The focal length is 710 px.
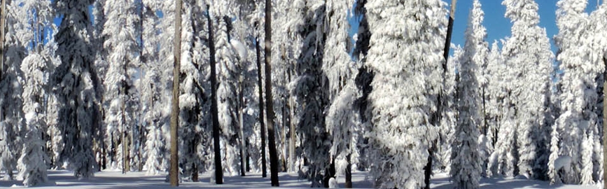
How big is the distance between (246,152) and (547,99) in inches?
872

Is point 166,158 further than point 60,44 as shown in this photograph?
Yes

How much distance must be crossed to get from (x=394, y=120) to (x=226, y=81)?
14423 mm

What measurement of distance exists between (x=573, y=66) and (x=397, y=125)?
17687 millimetres

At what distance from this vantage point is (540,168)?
4536 cm

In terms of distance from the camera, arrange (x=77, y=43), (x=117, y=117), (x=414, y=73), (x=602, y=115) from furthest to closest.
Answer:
(x=117, y=117), (x=602, y=115), (x=77, y=43), (x=414, y=73)

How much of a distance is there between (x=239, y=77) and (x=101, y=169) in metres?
13.8

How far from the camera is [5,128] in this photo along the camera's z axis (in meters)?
27.2

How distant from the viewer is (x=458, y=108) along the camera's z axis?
29521 mm

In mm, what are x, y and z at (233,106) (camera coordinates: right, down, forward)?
(-3704, 648, 38306)

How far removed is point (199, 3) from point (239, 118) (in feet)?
60.2

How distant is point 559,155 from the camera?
132ft

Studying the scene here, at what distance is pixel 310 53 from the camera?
2717cm

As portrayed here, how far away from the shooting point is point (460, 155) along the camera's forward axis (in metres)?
30.5

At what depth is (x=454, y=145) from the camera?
30681 mm

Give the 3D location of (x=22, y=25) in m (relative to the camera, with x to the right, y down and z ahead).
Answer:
(-24.50, -6.06, 63.53)

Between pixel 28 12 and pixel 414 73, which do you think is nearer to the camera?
pixel 414 73

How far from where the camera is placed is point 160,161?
138 ft

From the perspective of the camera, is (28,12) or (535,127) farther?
(28,12)

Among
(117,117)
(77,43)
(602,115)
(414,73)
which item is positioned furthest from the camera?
(117,117)

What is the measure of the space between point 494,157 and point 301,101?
2995cm

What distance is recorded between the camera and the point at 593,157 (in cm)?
4082

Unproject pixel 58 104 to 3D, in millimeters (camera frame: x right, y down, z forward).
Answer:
(-11289, 460, 33517)
